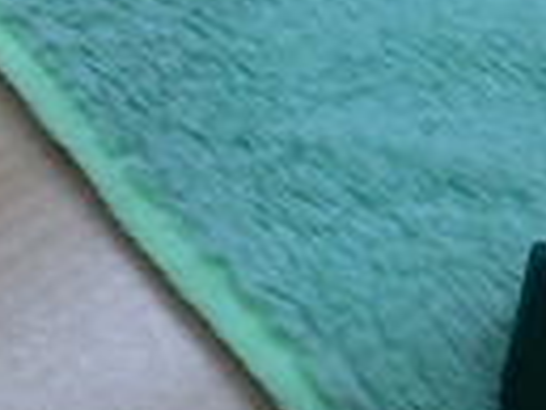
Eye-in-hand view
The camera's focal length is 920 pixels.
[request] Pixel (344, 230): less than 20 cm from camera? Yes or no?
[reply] yes
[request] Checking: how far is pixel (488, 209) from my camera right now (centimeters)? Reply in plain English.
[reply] The z-distance from the camera to pixel (488, 209) is 12.2 cm.
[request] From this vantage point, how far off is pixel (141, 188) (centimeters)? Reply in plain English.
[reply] Pixel (141, 188) is at a depth of 11.5 cm.
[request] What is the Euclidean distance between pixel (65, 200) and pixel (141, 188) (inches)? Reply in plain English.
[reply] The distance from pixel (65, 200) to pixel (141, 188) is 0.4 in.
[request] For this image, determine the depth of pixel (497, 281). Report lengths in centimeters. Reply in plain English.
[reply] In camera coordinates, pixel (497, 281) has a depth of 11.8 cm.
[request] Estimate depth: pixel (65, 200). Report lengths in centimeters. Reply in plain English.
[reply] Pixel (65, 200) has a depth from the camera of 11.3 cm.
